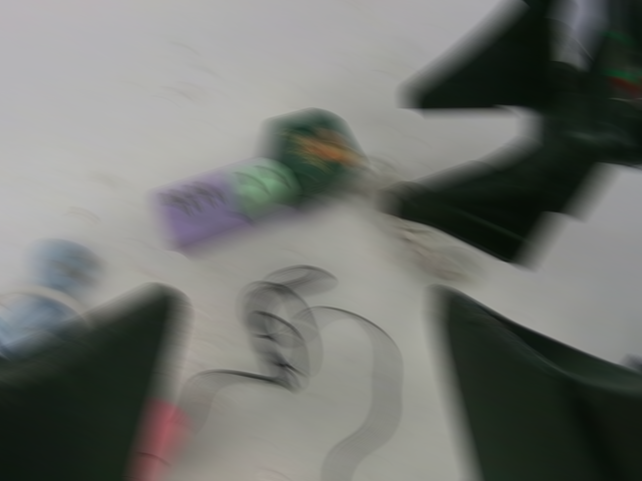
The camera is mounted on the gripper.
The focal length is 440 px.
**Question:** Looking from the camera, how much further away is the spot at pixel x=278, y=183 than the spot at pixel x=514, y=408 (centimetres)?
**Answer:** 26 centimeters.

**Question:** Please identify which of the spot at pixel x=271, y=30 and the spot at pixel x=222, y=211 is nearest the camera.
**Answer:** The spot at pixel x=222, y=211.

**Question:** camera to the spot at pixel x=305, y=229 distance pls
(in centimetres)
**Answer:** 42 centimeters.

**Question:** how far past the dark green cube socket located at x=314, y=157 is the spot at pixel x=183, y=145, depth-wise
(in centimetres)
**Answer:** 7 centimeters.

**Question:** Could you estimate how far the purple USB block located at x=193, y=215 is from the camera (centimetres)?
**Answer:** 37 centimeters.

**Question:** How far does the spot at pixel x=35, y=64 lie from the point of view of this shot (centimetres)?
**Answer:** 41 centimeters.

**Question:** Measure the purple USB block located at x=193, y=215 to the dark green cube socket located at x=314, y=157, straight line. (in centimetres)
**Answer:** 11 centimeters.

